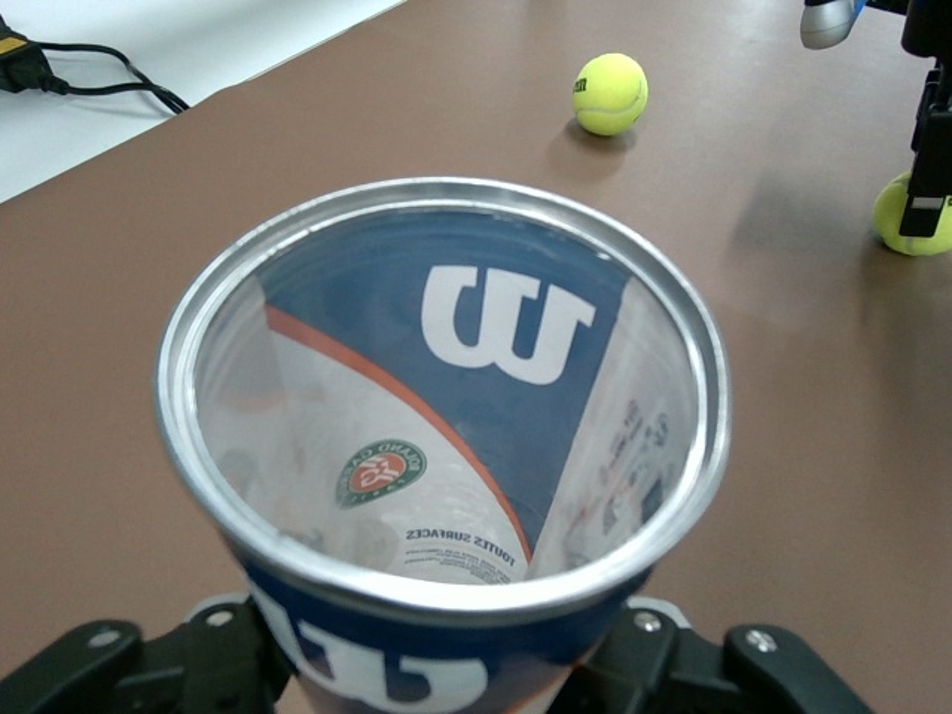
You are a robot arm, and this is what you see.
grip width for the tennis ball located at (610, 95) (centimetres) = 6.3
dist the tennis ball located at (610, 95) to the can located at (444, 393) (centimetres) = 42.4
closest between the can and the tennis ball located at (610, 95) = can
